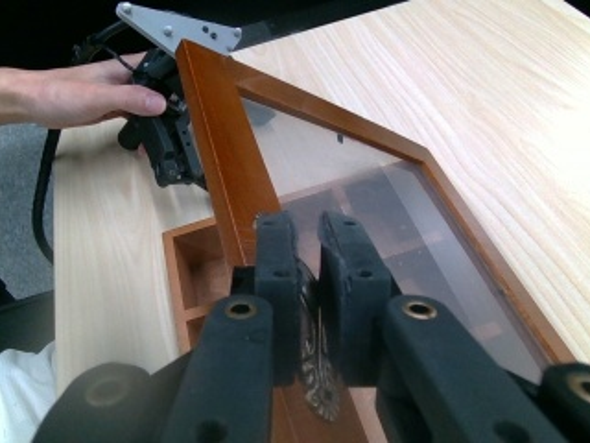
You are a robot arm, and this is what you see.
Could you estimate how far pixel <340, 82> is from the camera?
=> Roughly 16.9 inches
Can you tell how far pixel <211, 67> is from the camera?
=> Roughly 7.9 inches
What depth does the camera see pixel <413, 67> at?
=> Roughly 17.2 inches
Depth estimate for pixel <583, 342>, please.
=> Roughly 10.9 inches
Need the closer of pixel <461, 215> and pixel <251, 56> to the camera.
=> Pixel <461, 215>
